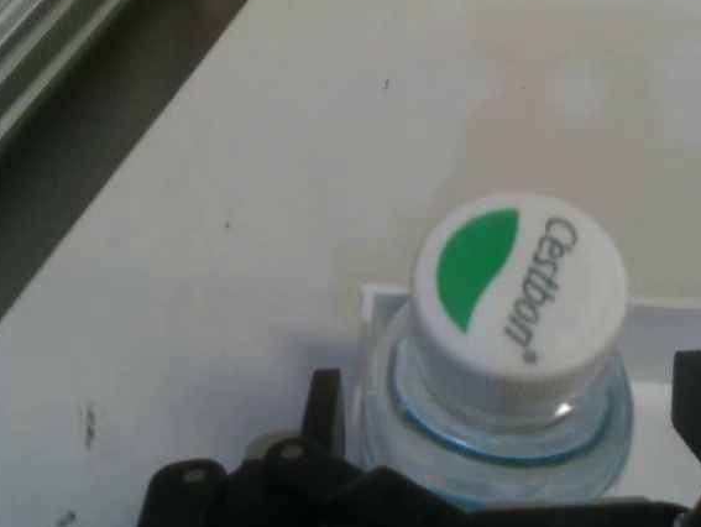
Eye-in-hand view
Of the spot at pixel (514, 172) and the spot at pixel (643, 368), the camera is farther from the spot at pixel (514, 172).
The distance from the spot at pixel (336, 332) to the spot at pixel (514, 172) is 10.9 centimeters.
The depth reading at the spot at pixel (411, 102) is 35.3 centimeters.
